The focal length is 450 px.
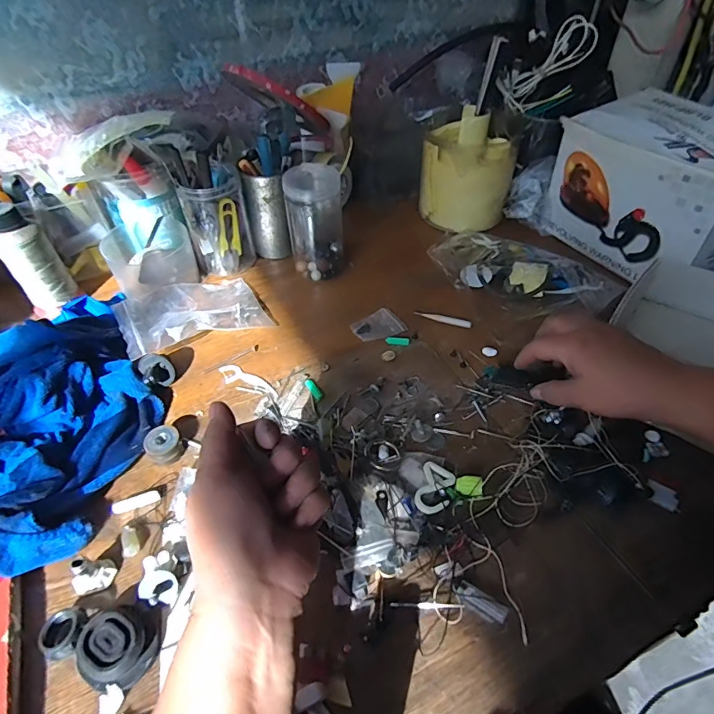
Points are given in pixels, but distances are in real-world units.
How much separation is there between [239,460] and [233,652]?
8.9cm

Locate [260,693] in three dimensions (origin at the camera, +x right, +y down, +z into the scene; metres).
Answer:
(-0.042, 0.147, 0.195)

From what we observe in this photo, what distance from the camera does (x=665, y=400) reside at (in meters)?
0.303

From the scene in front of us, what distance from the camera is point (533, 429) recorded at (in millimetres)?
393

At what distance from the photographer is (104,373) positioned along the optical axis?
1.402ft

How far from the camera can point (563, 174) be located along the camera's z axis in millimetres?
556

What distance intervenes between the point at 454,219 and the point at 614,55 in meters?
0.337

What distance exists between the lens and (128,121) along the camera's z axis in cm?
46.4

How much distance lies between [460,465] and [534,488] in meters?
0.060

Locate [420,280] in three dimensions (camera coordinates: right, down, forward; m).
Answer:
(0.079, -0.095, 0.556)

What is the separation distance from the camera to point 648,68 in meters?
0.605

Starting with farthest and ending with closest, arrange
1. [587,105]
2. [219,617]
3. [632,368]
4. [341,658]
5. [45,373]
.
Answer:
[587,105] → [45,373] → [632,368] → [341,658] → [219,617]

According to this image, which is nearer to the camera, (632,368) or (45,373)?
(632,368)

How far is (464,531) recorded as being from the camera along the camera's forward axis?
0.334 metres

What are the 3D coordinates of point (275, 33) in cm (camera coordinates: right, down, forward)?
(-10.6, -42.5, 58.6)

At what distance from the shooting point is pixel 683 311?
0.490 m

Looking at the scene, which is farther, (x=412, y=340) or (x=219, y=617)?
(x=412, y=340)

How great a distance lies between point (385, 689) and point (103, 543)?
0.754 feet

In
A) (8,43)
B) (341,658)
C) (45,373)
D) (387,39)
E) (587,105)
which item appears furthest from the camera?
(387,39)

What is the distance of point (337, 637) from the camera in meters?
0.291

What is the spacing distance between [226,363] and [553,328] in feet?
1.043

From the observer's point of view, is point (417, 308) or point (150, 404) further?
point (417, 308)

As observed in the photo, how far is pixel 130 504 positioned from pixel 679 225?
1.893ft
